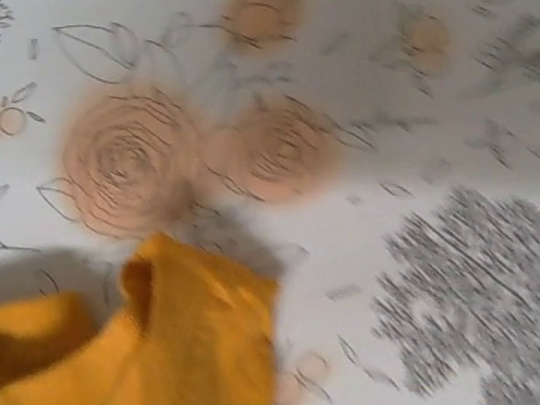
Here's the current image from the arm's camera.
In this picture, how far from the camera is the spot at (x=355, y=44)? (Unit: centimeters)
~16.5 cm
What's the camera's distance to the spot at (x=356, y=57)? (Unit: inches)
~6.5 in
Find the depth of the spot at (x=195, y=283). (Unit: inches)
~5.8 in
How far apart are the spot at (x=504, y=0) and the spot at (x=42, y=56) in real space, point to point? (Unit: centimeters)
~13.0 cm
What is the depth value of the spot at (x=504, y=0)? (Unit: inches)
~6.4 in
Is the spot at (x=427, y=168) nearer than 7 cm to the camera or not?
nope
